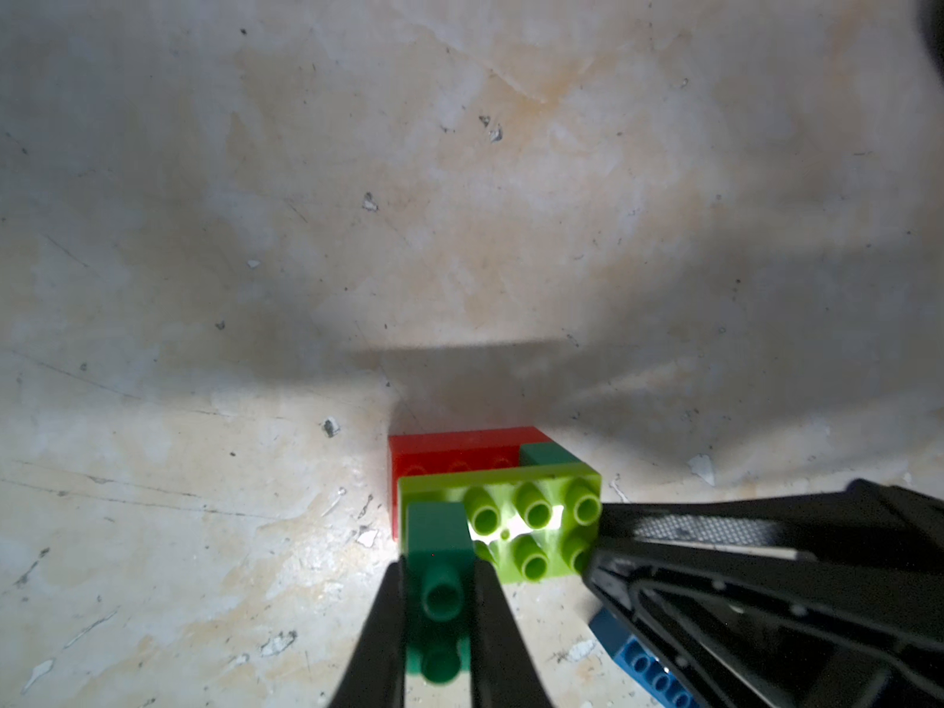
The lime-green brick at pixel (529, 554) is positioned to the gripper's right.
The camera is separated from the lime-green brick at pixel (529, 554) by 116 mm.
